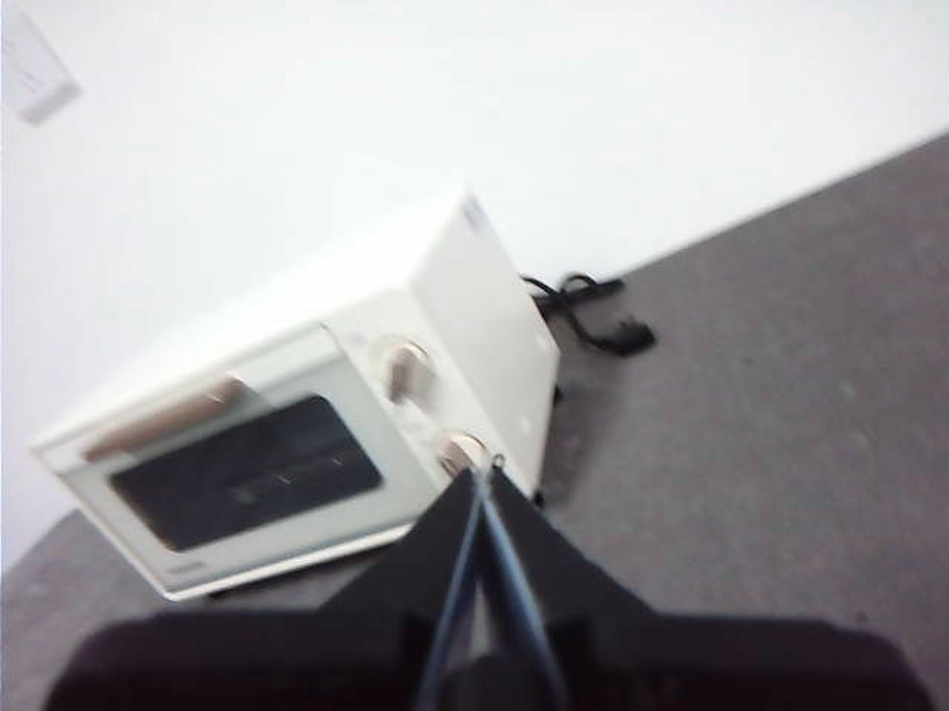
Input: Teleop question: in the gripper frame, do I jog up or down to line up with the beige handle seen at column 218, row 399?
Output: down
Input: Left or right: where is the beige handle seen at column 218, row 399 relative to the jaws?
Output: left
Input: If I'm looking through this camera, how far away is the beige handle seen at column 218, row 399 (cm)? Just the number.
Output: 44.4
